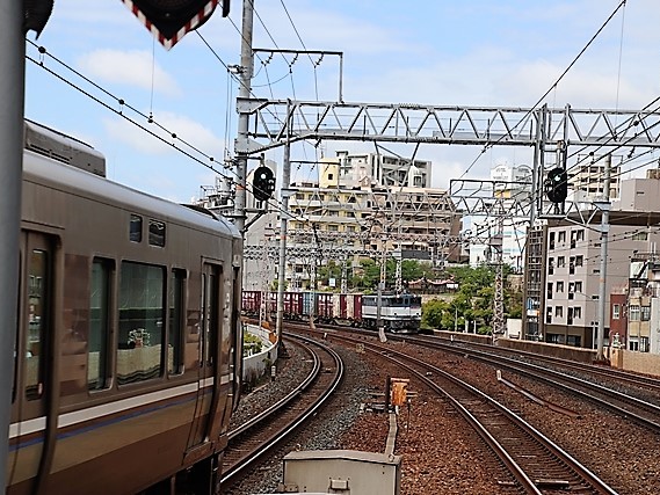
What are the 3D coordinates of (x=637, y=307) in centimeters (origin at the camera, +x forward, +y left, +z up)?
(5286, -1539, -302)

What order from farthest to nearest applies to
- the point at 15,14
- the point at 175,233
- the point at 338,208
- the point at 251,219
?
the point at 338,208, the point at 251,219, the point at 175,233, the point at 15,14

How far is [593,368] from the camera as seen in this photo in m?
34.1

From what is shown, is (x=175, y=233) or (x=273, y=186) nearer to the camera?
(x=175, y=233)

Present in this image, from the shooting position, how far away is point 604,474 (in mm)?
13205

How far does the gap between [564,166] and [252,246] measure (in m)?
41.6

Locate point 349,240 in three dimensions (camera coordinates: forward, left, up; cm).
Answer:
(6263, -117, 41)

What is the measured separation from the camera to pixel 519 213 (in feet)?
146

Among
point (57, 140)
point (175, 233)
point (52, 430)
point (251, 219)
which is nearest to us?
point (52, 430)

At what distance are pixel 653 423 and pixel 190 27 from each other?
1668cm

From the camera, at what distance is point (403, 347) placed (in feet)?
144

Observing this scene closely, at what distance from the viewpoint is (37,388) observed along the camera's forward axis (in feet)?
17.0

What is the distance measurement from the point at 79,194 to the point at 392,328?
5161cm

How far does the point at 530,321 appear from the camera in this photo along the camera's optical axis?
75.3 metres

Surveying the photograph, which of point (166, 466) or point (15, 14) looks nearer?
point (15, 14)

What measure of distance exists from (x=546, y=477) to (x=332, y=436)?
397 cm

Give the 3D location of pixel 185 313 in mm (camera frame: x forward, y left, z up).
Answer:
(7647, 1052, -480)

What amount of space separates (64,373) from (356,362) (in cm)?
2860

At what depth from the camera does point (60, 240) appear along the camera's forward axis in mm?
5423

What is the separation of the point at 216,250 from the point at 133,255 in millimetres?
2092

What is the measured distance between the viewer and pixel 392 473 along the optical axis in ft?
22.9

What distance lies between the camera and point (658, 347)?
45.7 metres

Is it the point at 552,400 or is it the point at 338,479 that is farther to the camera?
the point at 552,400
